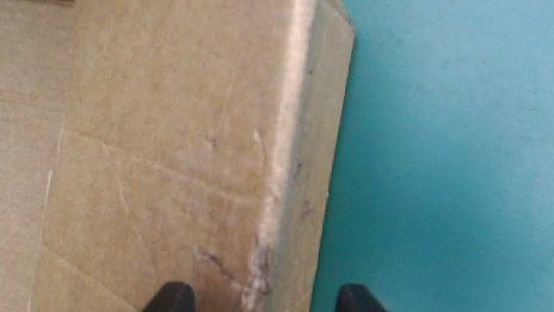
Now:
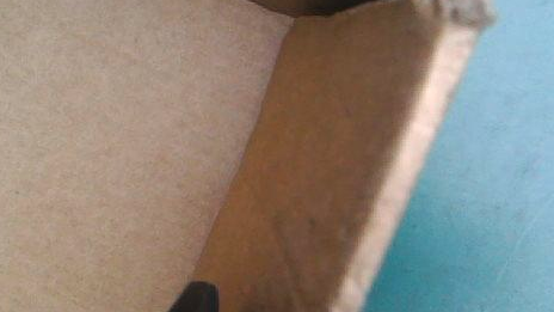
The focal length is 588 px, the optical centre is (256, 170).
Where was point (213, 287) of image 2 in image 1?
on the gripper
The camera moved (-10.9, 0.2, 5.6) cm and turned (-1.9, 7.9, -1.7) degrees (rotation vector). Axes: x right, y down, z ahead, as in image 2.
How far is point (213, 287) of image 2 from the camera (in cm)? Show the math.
Match in image 1: it moves with the camera, so can't triangulate
Depth ≈ 11.5 cm
